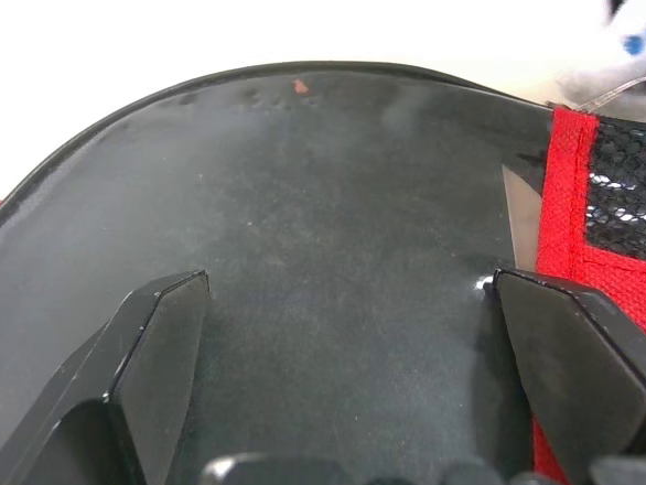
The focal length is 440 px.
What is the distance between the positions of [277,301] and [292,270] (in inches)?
0.41

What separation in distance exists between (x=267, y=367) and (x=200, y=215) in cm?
5.6

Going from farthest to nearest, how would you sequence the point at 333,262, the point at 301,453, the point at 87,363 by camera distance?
1. the point at 333,262
2. the point at 301,453
3. the point at 87,363

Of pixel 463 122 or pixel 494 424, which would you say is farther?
pixel 463 122

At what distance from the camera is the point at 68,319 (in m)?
0.114

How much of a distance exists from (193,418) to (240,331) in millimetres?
23

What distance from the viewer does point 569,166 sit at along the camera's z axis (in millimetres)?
128

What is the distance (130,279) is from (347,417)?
71 millimetres

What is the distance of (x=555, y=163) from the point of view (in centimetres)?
13.1

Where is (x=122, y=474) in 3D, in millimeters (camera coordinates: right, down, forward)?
(-30, 35, 64)

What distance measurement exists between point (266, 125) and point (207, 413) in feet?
0.337

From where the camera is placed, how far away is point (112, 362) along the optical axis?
2.52 inches

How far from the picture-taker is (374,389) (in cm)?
10.0

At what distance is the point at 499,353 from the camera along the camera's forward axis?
104 millimetres

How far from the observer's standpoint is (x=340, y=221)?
0.431 ft

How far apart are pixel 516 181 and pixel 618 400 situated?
0.085 metres

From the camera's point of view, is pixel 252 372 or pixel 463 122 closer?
pixel 252 372

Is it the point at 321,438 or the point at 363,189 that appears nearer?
the point at 321,438

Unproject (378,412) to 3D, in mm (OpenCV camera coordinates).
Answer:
(12, 38, 97)

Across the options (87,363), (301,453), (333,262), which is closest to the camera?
(87,363)

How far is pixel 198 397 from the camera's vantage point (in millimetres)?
100

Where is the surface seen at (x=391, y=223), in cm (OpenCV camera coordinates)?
(2.0, -0.6, 13.0)

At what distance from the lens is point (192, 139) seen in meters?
0.156
